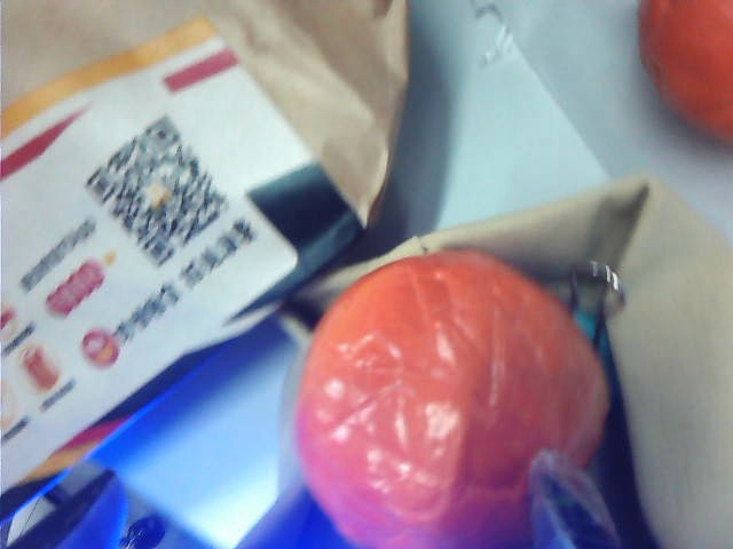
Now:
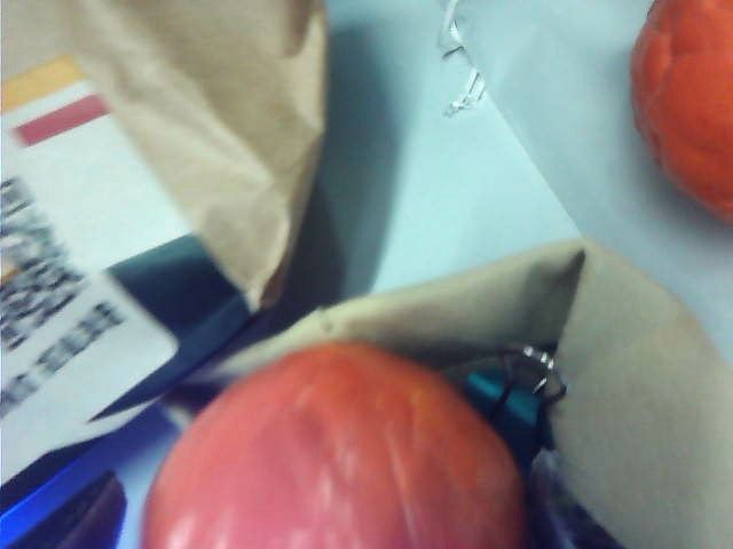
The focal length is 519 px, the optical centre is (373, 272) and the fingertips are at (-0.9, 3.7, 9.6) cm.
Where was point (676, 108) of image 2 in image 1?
[671, 44]
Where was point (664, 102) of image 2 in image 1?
[664, 38]
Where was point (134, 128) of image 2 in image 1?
[261, 76]
